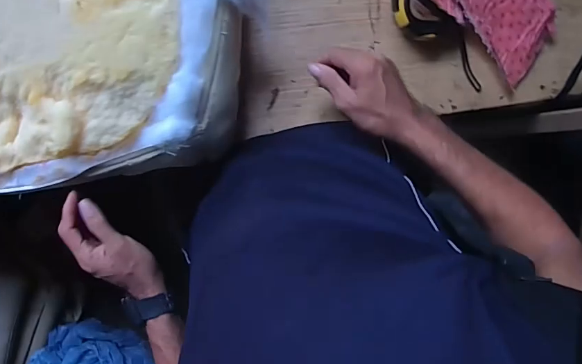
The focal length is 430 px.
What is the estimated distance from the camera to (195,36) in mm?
412

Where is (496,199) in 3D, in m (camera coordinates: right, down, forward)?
(0.212, 0.024, 0.408)

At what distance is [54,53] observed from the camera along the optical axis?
39.5cm

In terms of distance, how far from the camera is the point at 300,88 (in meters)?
0.56

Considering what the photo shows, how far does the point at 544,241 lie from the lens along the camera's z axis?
0.37 m

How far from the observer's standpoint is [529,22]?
1.696 ft

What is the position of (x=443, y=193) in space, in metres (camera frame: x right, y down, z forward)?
(0.150, 0.014, 0.404)

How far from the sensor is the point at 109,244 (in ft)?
1.42

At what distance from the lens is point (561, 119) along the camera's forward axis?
584 mm

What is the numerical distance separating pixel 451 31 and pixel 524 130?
25.7 centimetres

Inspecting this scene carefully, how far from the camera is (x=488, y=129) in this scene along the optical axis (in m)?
0.71

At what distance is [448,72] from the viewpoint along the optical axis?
0.56m

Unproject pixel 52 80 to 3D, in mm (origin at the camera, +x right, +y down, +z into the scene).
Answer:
(-265, -100, 406)
